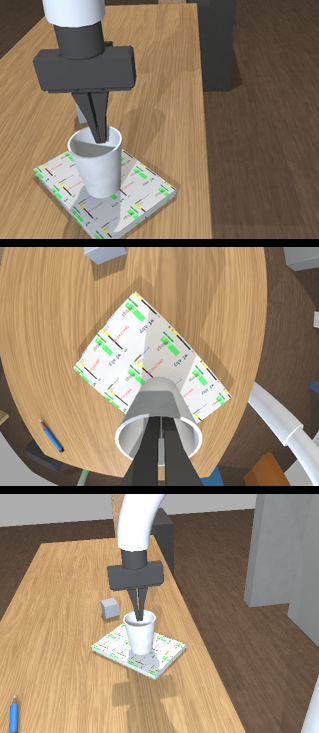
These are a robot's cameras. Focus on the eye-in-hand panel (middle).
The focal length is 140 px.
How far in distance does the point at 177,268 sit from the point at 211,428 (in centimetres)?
26.4

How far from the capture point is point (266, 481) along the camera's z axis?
1.22 meters

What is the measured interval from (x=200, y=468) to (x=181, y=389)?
26.9cm

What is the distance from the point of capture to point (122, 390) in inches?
7.26

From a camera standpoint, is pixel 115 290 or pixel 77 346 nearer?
pixel 115 290

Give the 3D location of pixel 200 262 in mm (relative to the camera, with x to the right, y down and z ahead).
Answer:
(52, -134, 138)

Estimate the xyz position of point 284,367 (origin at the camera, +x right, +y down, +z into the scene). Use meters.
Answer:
(1.308, 0.016, 1.030)

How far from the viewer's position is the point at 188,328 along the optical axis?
6.65 inches

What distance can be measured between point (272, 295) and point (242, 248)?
1177 mm

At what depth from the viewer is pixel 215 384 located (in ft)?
0.59

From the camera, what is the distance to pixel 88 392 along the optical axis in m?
0.20

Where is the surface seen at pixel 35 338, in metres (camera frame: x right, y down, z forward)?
(-0.214, -0.048, 0.170)

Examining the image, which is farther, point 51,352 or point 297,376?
point 297,376

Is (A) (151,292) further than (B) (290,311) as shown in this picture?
No

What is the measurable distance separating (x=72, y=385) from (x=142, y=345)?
0.14 m

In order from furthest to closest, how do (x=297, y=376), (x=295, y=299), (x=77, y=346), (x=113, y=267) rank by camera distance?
(x=297, y=376)
(x=295, y=299)
(x=77, y=346)
(x=113, y=267)

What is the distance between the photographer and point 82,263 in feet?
0.44

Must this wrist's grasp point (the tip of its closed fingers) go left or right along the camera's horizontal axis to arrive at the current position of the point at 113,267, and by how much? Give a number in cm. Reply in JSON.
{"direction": "left", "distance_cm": 6.0}

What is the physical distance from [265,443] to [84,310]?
2483mm

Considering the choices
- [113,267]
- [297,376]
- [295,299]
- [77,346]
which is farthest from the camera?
[297,376]

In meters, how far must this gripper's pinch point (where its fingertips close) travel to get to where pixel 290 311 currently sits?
1.56

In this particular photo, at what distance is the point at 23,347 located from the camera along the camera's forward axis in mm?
174

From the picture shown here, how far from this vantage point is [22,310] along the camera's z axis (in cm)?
15.0

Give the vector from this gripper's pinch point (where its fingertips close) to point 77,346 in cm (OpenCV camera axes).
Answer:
(-12.0, -6.7, 6.1)

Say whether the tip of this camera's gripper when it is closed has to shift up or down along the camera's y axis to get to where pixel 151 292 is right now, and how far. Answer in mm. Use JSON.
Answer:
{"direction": "up", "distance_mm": 129}

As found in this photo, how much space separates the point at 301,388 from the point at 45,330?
7.523 feet

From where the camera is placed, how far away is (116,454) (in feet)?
0.85
